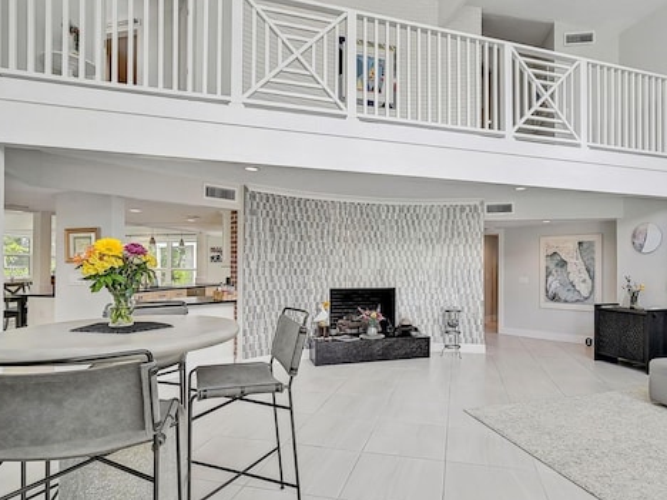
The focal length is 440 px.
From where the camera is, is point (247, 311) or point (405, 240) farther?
point (405, 240)

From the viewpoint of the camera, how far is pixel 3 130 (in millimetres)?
3238

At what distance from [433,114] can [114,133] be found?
418 cm

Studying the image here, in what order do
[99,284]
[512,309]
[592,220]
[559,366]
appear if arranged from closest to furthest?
[99,284] → [559,366] → [592,220] → [512,309]

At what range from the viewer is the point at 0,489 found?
2730 mm

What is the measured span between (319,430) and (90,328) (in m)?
1.95

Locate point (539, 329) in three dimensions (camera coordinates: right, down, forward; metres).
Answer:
(3.92, 1.51, 7.96)

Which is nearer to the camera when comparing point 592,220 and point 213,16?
point 213,16

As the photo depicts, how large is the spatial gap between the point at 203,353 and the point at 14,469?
8.62 ft

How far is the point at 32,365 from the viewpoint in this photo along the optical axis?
53.1 inches

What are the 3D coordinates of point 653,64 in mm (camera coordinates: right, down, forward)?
(4531, -2619, 5914)

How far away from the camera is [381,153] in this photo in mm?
3941

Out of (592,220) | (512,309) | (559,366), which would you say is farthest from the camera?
(512,309)

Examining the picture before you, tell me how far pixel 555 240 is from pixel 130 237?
408 inches

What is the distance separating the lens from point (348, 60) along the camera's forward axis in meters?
3.83

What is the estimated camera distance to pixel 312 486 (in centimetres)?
261

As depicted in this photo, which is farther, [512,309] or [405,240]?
[512,309]

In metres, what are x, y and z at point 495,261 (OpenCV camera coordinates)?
(3.90, 0.28, 10.21)

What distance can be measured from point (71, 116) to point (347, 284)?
427cm

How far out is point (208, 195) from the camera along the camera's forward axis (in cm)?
560

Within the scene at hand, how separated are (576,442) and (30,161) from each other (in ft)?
18.4

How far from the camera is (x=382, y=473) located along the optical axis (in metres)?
2.75

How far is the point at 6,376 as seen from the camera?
1.30 m
